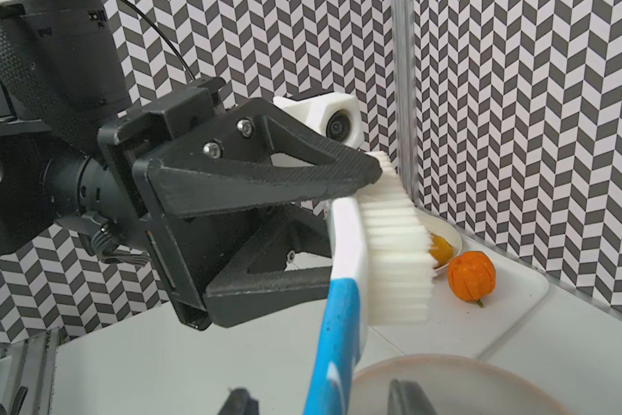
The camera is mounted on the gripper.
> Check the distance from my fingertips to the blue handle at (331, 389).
The fingertips are 14mm from the blue handle at (331, 389).
